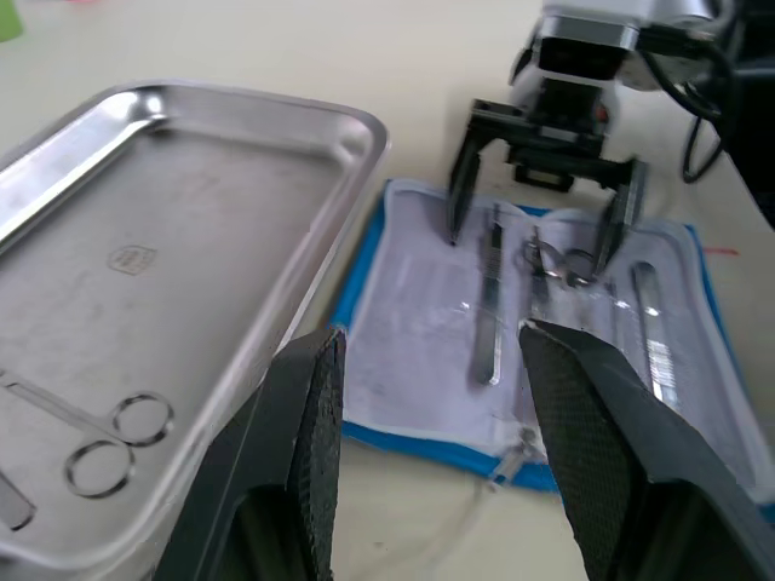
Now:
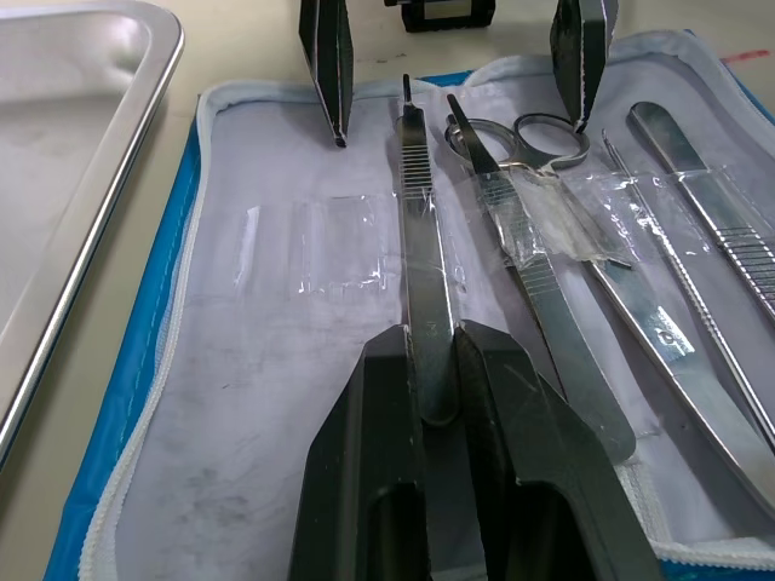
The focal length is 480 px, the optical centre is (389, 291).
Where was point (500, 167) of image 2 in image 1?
[547, 274]
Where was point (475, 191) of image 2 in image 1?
[529, 283]
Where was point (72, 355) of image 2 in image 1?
[309, 303]
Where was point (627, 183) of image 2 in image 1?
[614, 304]
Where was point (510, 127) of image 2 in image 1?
[562, 253]
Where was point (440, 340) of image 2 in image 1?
[489, 348]
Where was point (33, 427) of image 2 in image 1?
[291, 329]
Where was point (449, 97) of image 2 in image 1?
[533, 225]
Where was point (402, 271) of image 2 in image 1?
[478, 312]
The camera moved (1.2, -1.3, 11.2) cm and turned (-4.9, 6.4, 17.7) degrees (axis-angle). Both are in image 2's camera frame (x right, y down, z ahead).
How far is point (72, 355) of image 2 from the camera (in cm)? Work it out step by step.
Match in image 1: (309, 303)
Lens distortion: small
Without the rotation = (309, 303) rotated by (4.9, -6.4, -17.7) degrees = (255, 295)
Disparity in x = 255 - 72 = 183 px
Pixels from centre = 255 - 389 = -134 px
Depth = (focal length * move right - pixels from centre * move ahead) / disparity = (480 * 1.2 - (-134) * 11.2) / 183 = (576 - (-1500.8)) / 183 = 2076.8 / 183 = 11.3 cm
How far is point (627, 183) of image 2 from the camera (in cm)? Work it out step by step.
Match in image 1: (614, 304)
Lens distortion: small
Without the rotation = (614, 304) rotated by (4.9, -6.4, -17.7) degrees = (541, 205)
Disparity in x = 541 - 627 = -86 px
Pixels from centre = 541 - 389 = 152 px
Depth = (focal length * move right - pixels from centre * move ahead) / disparity = (480 * 1.2 - 152 * 11.2) / (-86) = (576 - 1702.4) / (-86) = -1126.4 / (-86) = 13.1 cm
